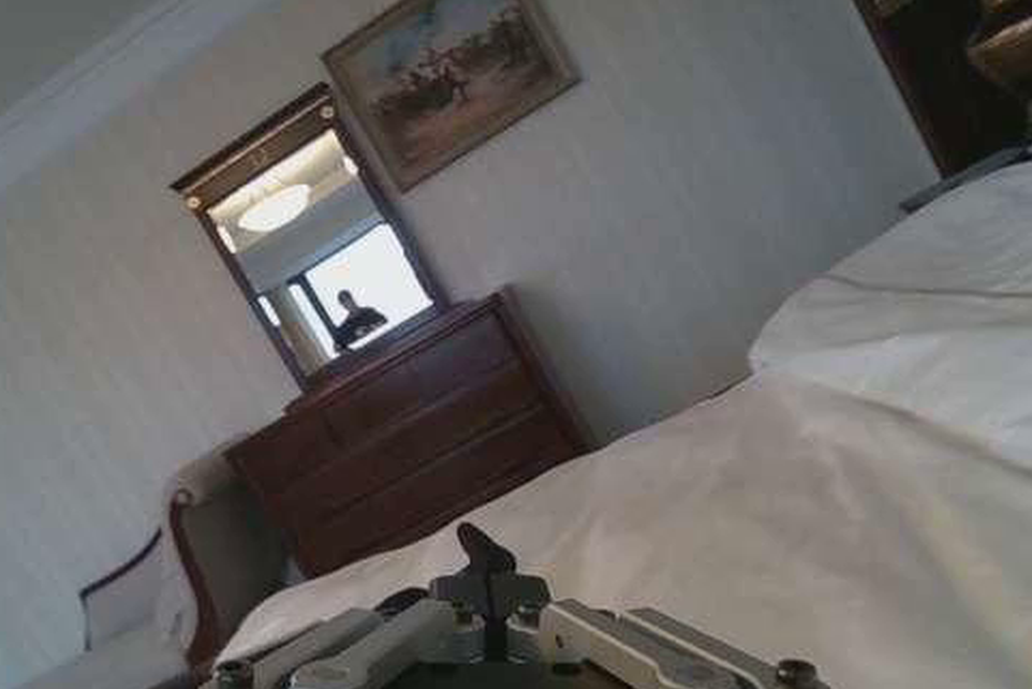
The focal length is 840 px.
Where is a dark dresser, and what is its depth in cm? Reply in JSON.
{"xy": [449, 417], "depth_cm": 295.4}
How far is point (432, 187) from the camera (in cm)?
327.0
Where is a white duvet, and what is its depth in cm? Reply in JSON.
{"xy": [904, 509], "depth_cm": 67.1}
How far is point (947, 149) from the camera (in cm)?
291.4
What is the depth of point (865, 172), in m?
3.047
